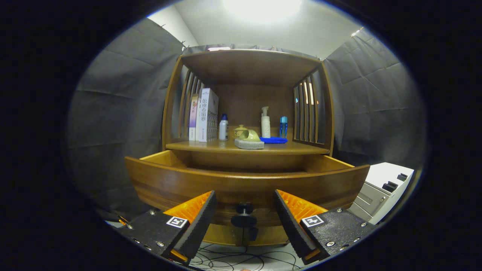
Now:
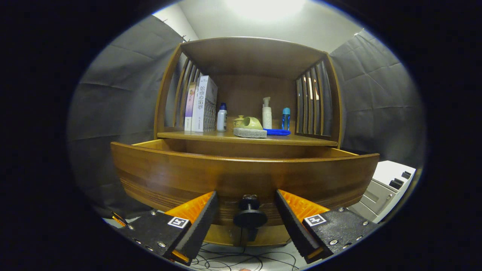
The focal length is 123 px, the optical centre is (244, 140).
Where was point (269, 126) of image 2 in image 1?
[268, 135]
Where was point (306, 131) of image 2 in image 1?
[302, 138]
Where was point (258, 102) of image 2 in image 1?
[257, 110]
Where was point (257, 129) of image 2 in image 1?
[255, 141]
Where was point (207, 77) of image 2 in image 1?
[208, 90]
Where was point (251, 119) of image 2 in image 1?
[250, 132]
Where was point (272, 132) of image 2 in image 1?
[270, 141]
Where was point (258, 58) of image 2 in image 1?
[256, 69]
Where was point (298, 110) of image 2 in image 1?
[295, 118]
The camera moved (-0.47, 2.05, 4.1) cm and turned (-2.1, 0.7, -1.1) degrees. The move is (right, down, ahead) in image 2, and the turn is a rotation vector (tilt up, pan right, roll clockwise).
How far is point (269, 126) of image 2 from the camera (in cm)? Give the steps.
Same point in image 1: (268, 135)
Lens distortion: small
Corrected for the turn = (268, 135) rotated by (2.1, -0.7, 1.1) degrees = (267, 131)
Shift in y = 131 − 126 = 5 px, too small to triangulate
Estimated depth ≈ 53.7 cm
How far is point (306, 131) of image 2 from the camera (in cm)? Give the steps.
Same point in image 1: (302, 138)
Lens distortion: too large to triangulate
Estimated depth ≈ 51.0 cm
